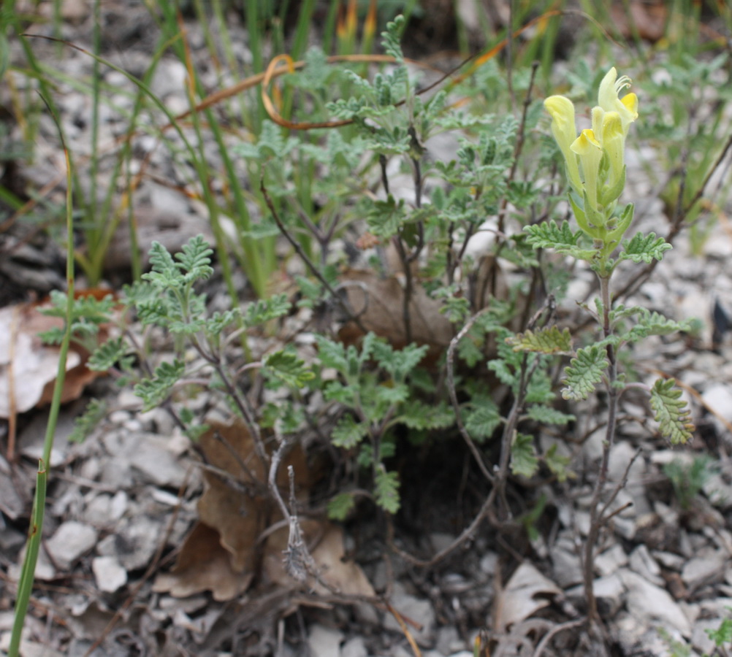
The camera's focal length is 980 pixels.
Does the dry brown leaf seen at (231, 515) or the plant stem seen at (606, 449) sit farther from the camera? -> Farther: the dry brown leaf
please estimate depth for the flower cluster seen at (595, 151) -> Roughly 19.9 centimeters from the viewpoint.
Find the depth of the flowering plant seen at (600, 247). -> The flowering plant seen at (600, 247) sits about 20.8 centimeters away.
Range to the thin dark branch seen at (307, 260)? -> Maybe 25.7 centimeters.
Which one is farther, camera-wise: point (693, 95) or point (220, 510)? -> Point (693, 95) lies farther out.
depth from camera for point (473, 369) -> Approximately 29.9 centimeters.
